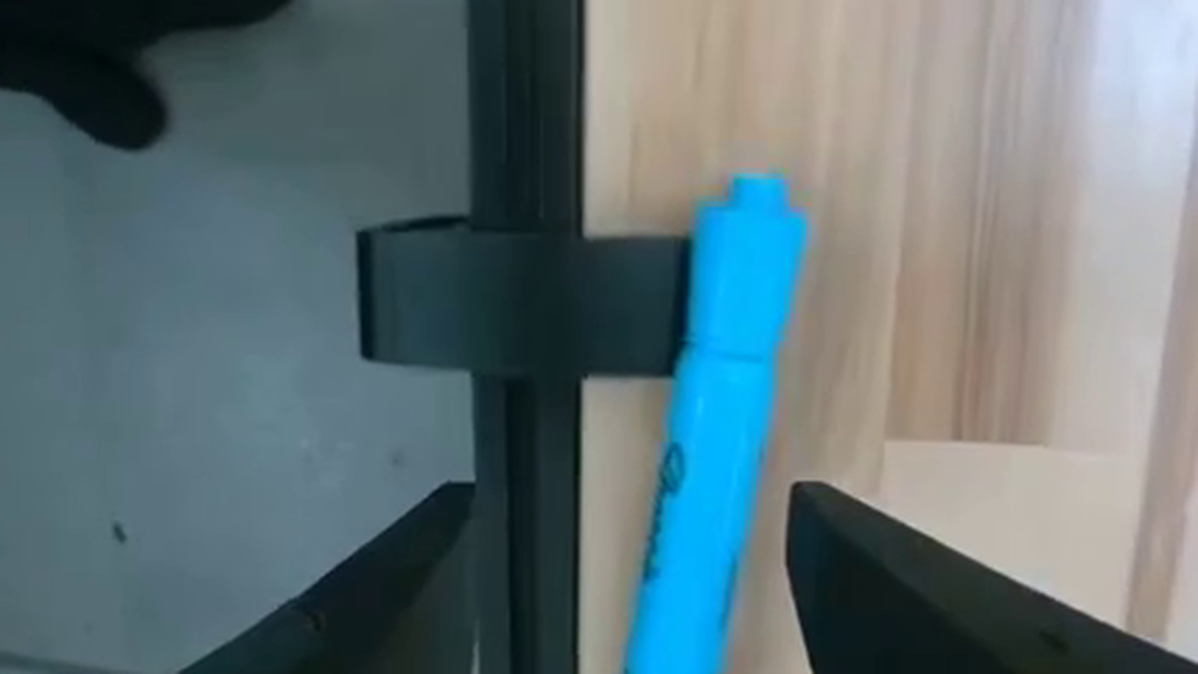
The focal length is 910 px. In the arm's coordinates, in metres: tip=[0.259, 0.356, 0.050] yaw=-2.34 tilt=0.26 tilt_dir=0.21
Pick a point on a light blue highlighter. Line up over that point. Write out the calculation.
Light blue highlighter: at (701, 510)
Spot straight below the gripper: (664, 415)
Gap right in the picture ≈ 0.007 m
Gap up in the picture ≈ -0.016 m
Picture right, in the arm's axes = (cos(yaw), sin(yaw)) = (cos(-2.34), sin(-2.34)) = (-0.696, -0.718)
Picture up, in the arm's axes = (-sin(yaw), cos(yaw)) = (0.718, -0.696)
Move = gap right · picture right + gap up · picture up = 0.007 · (-0.696, -0.718) + (-0.016) · (0.718, -0.696) = (-0.016, 0.006) m
New position = tip + move = (0.259, 0.356) + (-0.016, 0.006) = (0.243, 0.362) m
Length of the move = √((-0.016)² + 0.006²) = 0.017 m
Lined up before moving (within 0.02 m)? 0.017 < 0.02, so yes
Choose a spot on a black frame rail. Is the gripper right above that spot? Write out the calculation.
Black frame rail: at (522, 130)
Spot straight below the gripper: (664, 415)
Gap right in the picture ≈ -0.027 m
Gap up in the picture ≈ 0.046 m
Picture right, in the arm's axes = (cos(yaw), sin(yaw)) = (cos(-2.34), sin(-2.34)) = (-0.696, -0.718)
Picture up, in the arm's axes = (-sin(yaw), cos(yaw)) = (0.718, -0.696)
Move = gap right · picture right + gap up · picture up = -0.027 · (-0.696, -0.718) + 0.046 · (0.718, -0.696) = (0.052, -0.013) m
New position = tip + move = (0.259, 0.356) + (0.052, -0.013) = (0.311, 0.343) m
Length of the move = √(0.052² + (-0.013)²) = 0.054 m
Lined up (within 0.02 m)? 0.054 ≥ 0.02, so no
